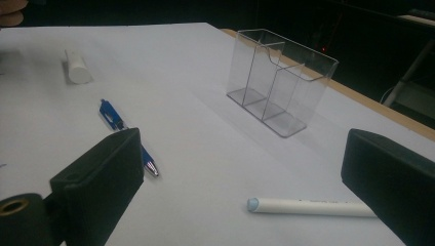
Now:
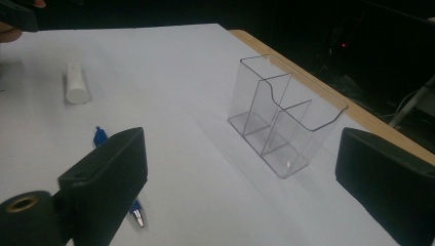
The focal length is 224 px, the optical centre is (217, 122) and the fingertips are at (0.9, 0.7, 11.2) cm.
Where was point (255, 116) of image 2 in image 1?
[252, 91]
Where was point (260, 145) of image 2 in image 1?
[259, 112]
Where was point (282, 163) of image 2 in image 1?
[282, 126]
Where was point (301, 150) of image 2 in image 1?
[298, 116]
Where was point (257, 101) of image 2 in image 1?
[254, 69]
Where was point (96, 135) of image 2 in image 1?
[102, 106]
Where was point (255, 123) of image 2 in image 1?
[253, 97]
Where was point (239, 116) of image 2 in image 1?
[237, 91]
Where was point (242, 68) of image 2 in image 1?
[239, 40]
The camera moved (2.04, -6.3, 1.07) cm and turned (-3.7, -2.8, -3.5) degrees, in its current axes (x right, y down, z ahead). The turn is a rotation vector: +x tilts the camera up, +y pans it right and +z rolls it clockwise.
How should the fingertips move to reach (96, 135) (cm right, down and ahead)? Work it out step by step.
In image 1: (102, 106)
Lens distortion: small
Without the rotation = (102, 106) rotated by (3.7, 2.8, 3.5) degrees = (116, 85)
Shift in y = 85 - 135 = -50 px
Pixels from centre = 85 - 122 = -37 px
Depth = (focal length * move down - pixels from centre * move ahead) / shift = (224 * (-6.3) - (-37) * 1.07) / (-50) = (-1411.2 - (-39.59)) / (-50) = -1371.61 / (-50) = 27.4 cm
Right of the camera = (x - centre x) * depth / focal length = (96 - 217) * 27.4 / 224 = -14.8 cm
Down from the camera = (y - centre y) * depth / focal length = (135 - 122) * 27.4 / 224 = 1.6 cm
From the fingertips = (right, down, depth) - fingertips = (-14.8, 1.6, 27.4) - (0.9, 0.7, 11.2) = (-15.7, 0.9, 16.2) cm
Would the fingertips close on that exact spot? no
